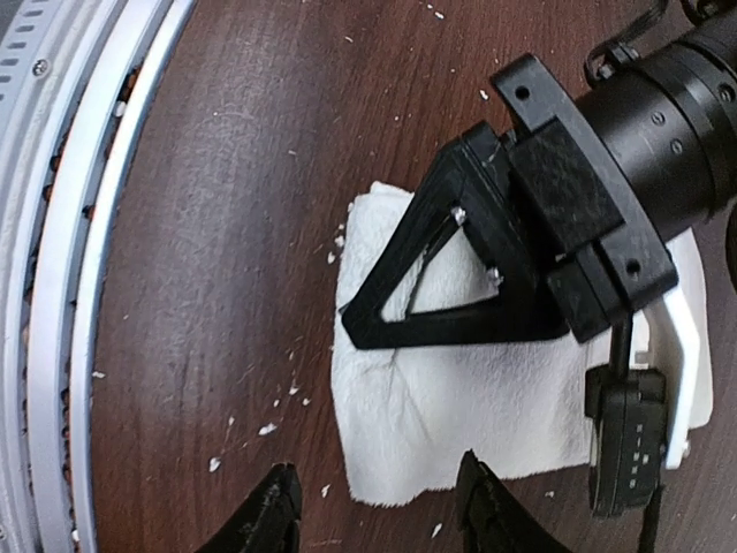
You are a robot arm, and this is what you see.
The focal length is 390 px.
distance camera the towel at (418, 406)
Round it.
approximately 6 inches
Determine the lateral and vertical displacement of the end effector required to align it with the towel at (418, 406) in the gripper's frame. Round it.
right 1 inch, then down 1 inch
